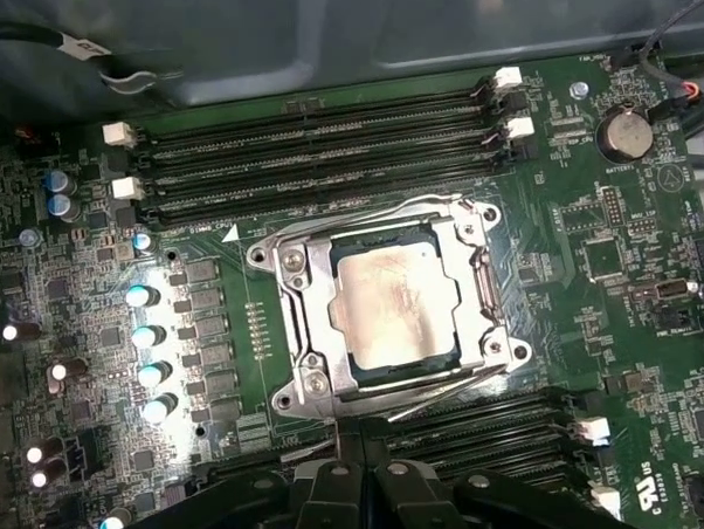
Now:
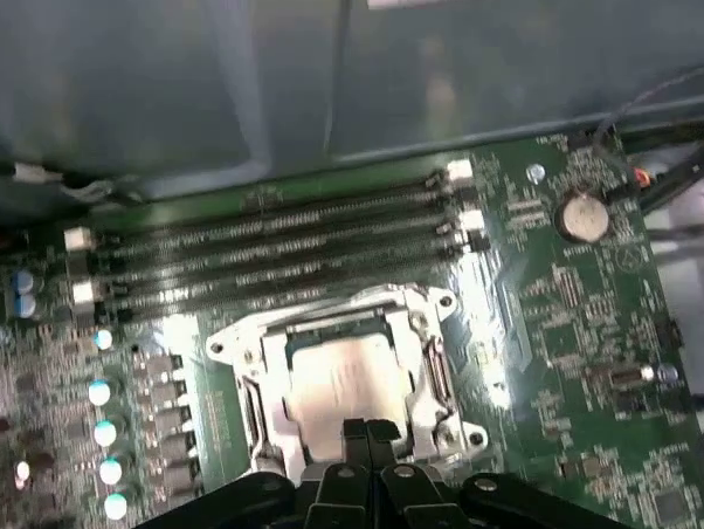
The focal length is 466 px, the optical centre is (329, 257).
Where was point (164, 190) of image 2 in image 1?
[203, 95]
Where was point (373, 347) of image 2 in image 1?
[419, 256]
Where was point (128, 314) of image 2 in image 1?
[166, 218]
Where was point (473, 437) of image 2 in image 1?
[517, 350]
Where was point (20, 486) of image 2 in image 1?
[53, 392]
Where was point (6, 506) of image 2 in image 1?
[38, 413]
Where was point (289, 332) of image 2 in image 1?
[333, 240]
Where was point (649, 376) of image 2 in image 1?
[693, 291]
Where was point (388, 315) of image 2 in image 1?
[435, 225]
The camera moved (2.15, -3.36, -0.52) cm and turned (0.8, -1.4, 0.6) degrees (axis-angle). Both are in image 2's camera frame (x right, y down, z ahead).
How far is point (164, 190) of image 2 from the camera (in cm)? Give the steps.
Same point in image 1: (203, 95)
Lens distortion: small
Without the rotation = (203, 95) rotated by (-0.8, 1.4, -0.6) degrees = (214, 105)
Shift in y = 105 − 190 = -85 px
Pixels from centre = 105 − 257 = -152 px
Depth = (focal length × move down − pixels from centre × move ahead) / shift = (466 × (-3.36) − (-152) × (-0.52)) / (-85) = (-1565.76 − 79.04) / (-85) = -1644.8 / (-85) = 19.4 cm
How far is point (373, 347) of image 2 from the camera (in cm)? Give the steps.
Same point in image 1: (419, 256)
Lens distortion: small
Without the rotation = (419, 256) rotated by (-0.8, 1.4, -0.6) degrees = (431, 262)
Shift in y = 262 − 347 = -85 px
Pixels from centre = 262 − 257 = 5 px
Depth = (focal length × move down − pixels from centre × move ahead) / shift = (466 × (-3.36) − 5 × (-0.52)) / (-85) = (-1565.76 − (-2.6)) / (-85) = -1563.16 / (-85) = 18.4 cm
